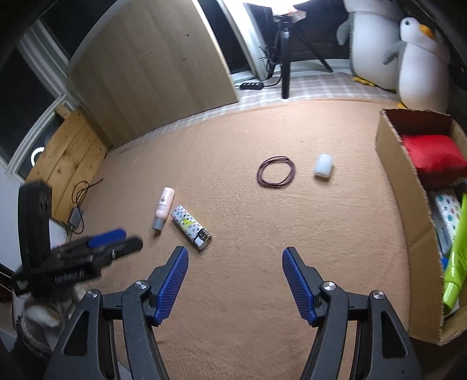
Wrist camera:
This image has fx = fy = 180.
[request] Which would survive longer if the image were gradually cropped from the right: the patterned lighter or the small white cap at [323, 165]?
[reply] the patterned lighter
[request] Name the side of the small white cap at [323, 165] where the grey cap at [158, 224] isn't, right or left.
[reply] right
